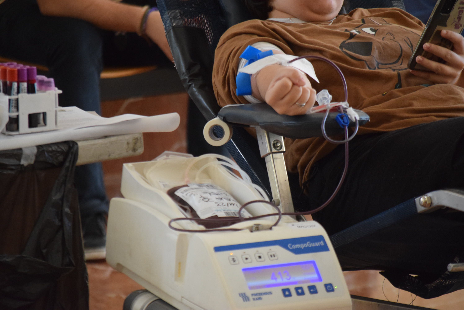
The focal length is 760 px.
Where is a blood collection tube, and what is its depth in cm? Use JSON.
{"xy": [12, 101], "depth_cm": 122.4}
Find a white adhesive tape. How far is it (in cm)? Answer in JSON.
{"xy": [212, 135], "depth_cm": 129.6}
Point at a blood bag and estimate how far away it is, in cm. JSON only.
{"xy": [207, 203], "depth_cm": 121.6}
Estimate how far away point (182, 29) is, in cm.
154.4
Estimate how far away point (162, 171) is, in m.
1.349
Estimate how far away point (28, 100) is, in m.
1.237
